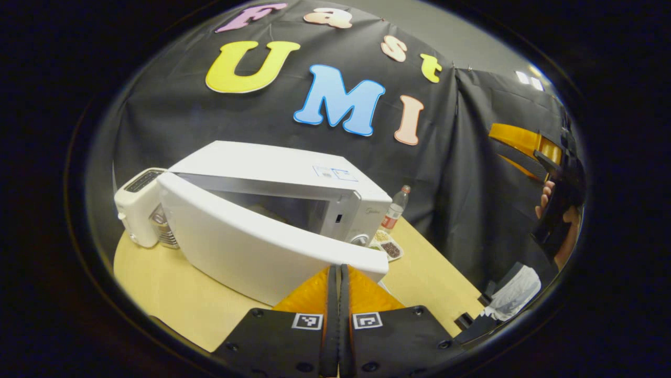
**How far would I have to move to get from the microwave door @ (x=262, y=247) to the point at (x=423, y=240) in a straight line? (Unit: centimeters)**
75.2 centimetres

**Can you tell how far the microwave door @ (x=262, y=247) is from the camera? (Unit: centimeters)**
13.8 centimetres

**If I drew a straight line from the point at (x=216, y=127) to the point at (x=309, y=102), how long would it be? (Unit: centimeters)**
37.2 centimetres

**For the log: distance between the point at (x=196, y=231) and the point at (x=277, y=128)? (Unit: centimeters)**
53.3 centimetres

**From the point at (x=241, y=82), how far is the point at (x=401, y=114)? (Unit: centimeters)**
76.4 centimetres

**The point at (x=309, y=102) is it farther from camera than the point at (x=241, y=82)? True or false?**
true

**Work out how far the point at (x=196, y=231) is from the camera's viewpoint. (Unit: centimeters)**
14.3 centimetres

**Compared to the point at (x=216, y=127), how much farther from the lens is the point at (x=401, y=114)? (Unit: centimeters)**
29.6 centimetres

